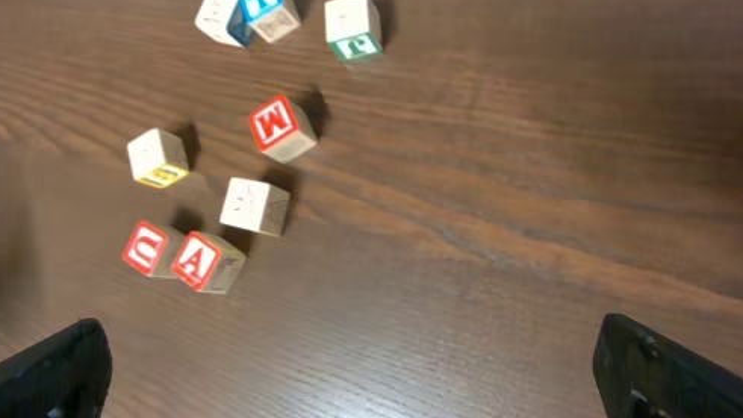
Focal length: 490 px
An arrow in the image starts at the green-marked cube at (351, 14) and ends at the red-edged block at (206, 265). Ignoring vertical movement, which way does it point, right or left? Left.
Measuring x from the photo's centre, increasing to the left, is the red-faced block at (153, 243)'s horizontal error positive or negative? Positive.
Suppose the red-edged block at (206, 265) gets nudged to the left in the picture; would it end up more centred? No.
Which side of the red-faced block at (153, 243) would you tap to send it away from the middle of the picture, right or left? Right.
